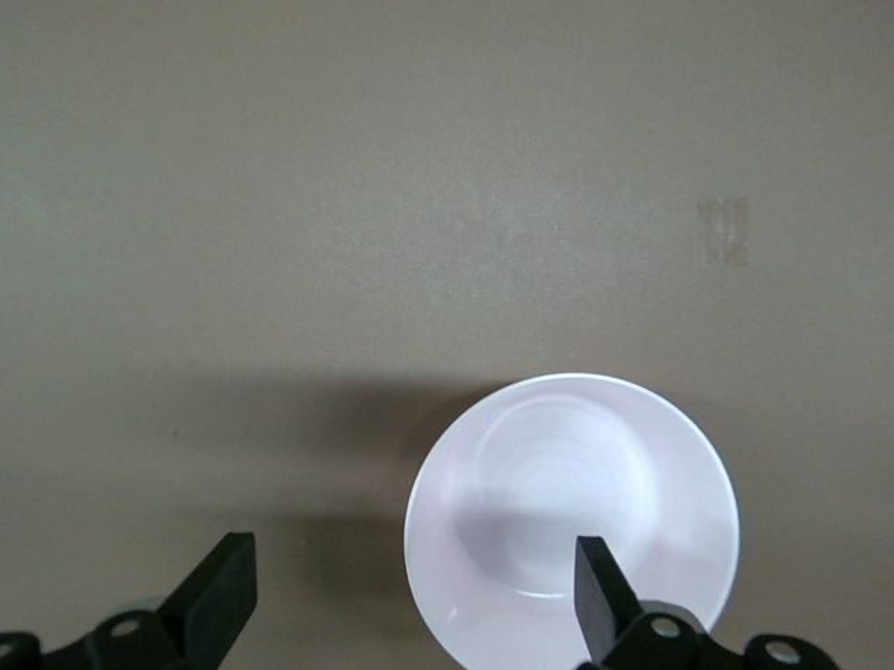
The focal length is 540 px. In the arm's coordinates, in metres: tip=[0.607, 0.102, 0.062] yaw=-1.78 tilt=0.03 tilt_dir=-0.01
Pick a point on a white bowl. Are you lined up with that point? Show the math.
White bowl: at (563, 457)
Going straight down, the gripper lands at: (424, 502)
Error right in the picture ≈ 0.059 m
Error up in the picture ≈ 0.007 m
Picture right, in the arm's axes = (cos(yaw), sin(yaw)) = (cos(-1.78), sin(-1.78)) = (-0.208, -0.978)
Picture up, in the arm's axes = (-sin(yaw), cos(yaw)) = (0.978, -0.208)
Move = error right * picture right + error up * picture up = 0.059 * (-0.208, -0.978) + 0.007 * (0.978, -0.208) = (-0.005, -0.059) m
Target = tip + move = (0.607, 0.102) + (-0.005, -0.059) = (0.602, 0.043) m
Length of the move = sqrt((-0.005)^2 + (-0.059)^2) = 0.059 m
Lined up (within 0.02 m)? 0.059 >= 0.02, so no
